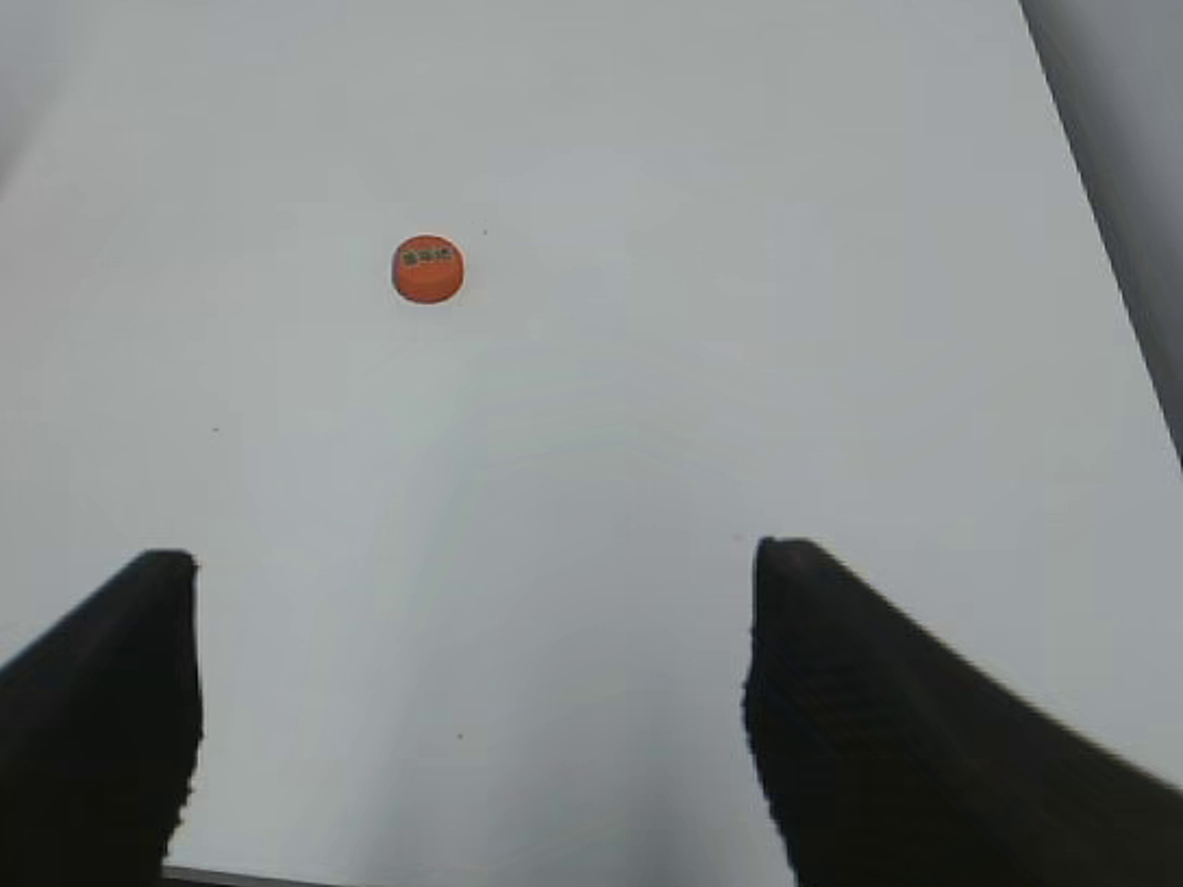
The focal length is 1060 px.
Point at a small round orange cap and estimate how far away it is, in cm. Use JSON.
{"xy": [427, 272], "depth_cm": 43.2}
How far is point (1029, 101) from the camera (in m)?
0.544
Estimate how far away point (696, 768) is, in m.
0.334
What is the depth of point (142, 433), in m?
0.393
